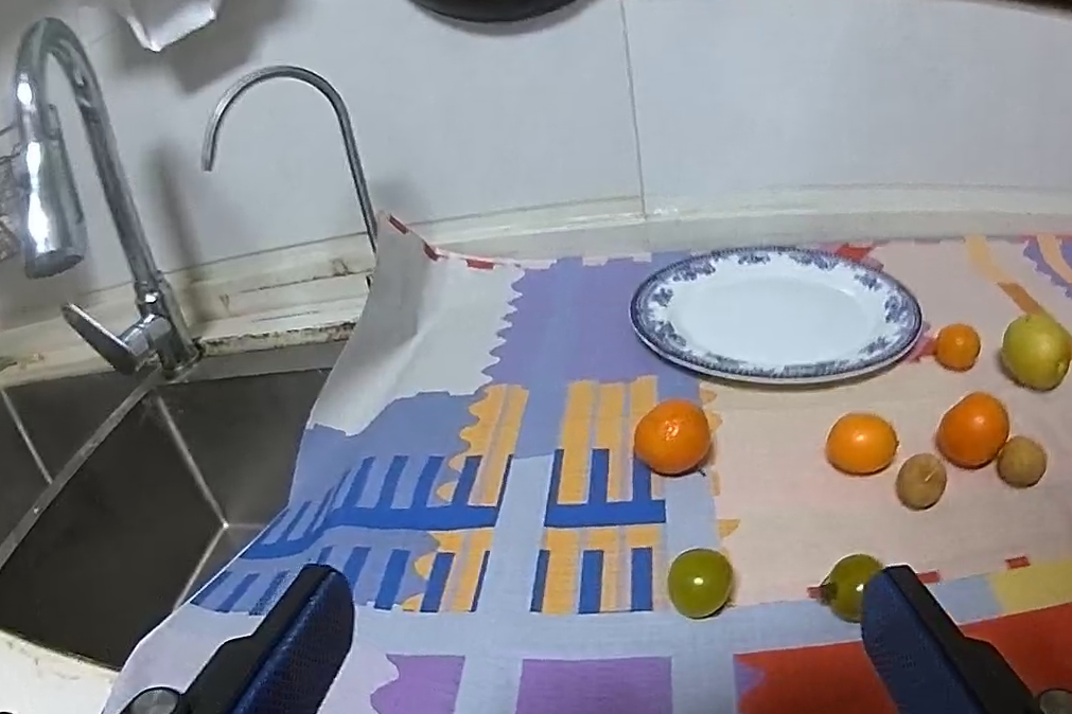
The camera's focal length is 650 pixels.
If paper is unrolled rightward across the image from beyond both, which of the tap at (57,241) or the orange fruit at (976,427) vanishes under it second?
The orange fruit.
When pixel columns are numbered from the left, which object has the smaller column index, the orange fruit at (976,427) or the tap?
The tap.
